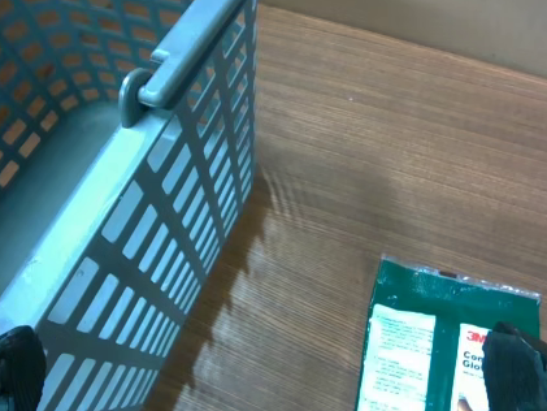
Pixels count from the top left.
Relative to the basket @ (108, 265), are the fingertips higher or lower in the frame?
Lower.
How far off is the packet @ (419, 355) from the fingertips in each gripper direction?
Right: 0.128 m, down: 0.196 m, forward: 0.185 m.
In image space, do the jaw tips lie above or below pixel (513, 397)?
Above.
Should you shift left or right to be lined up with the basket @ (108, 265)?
Left.
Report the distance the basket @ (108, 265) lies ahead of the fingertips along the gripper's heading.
0.079 m.
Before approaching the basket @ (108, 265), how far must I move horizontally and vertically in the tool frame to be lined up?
Left: 0.066 m, down: 0.033 m.
